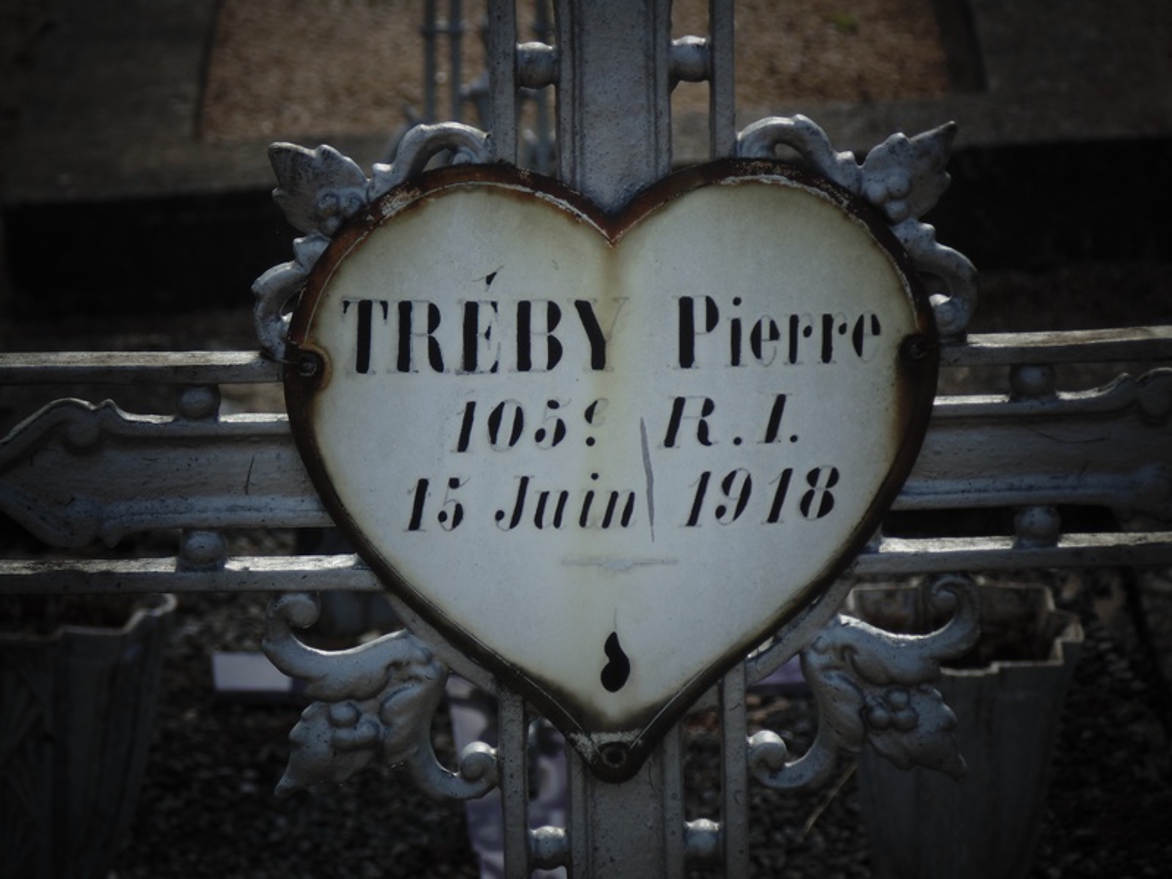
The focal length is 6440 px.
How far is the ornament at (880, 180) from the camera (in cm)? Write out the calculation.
Edge pixels: (747, 126), (969, 325)
Physical span ≈ 11.7 cm
Span in the image = √((969 - 747)² + (325 - 126)²) = 298 px
Depth = focal length × physical span / span in the image = 6440 × 11.7 / 298 = 252.8 cm
